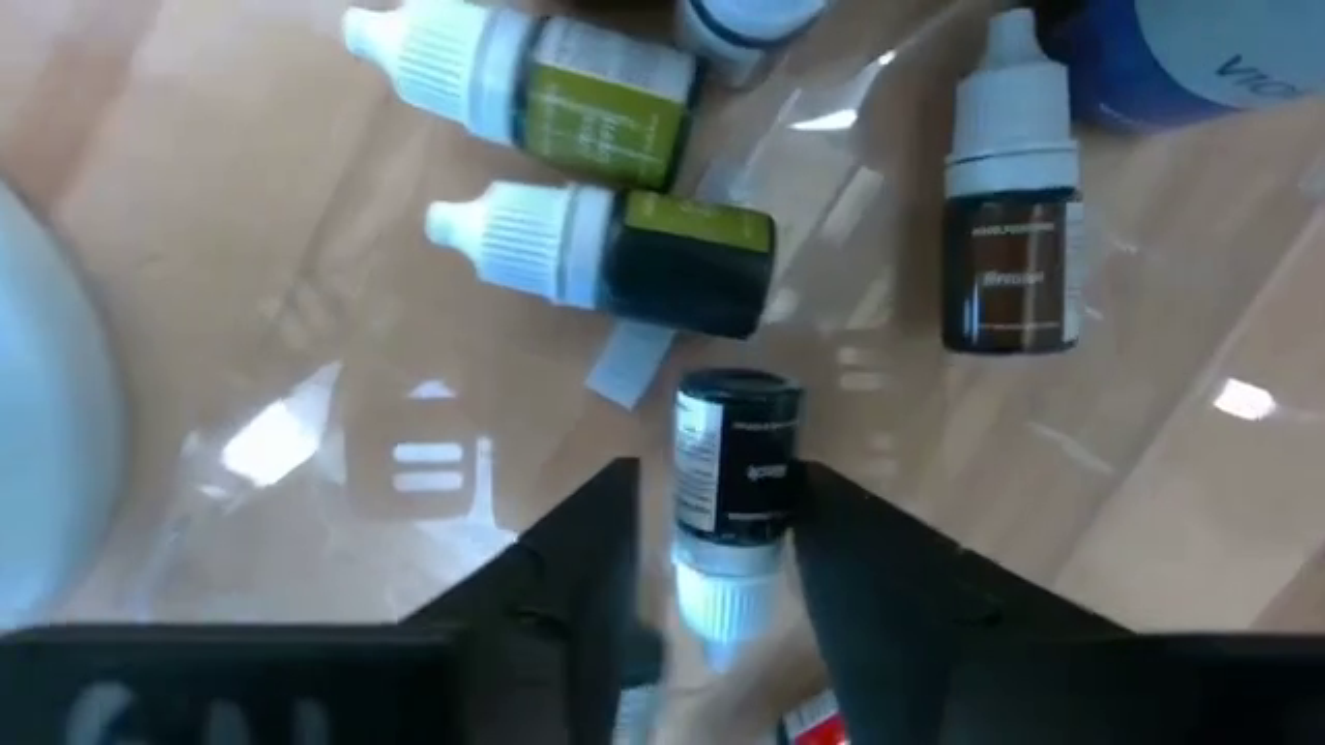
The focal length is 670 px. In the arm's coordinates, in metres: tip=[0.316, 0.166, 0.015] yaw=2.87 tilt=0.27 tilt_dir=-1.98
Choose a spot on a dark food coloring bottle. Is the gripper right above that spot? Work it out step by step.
Dark food coloring bottle: pixel (733, 460)
Going straight down, the gripper lands at: (729, 495)
Error right in the image ≈ 0.000 m
Error up in the image ≈ 0.009 m
Image right, in the arm's axes = (cos(yaw), sin(yaw)) = (cos(2.87), sin(2.87)) = (-0.963, 0.268)
Image up, in the arm's axes = (-sin(yaw), cos(yaw)) = (-0.268, -0.963)
Move = error right · image right + error up · image up = 0.000 · (-0.963, 0.268) + 0.009 · (-0.268, -0.963) = (-0.002, -0.009) m
Goal = tip + move = (0.316, 0.166) + (-0.002, -0.009) = (0.314, 0.157) m
Length of the move = √((-0.002)² + (-0.009)²) = 0.009 m
Lined up (within 0.02 m)? 0.009 < 0.02, so yes
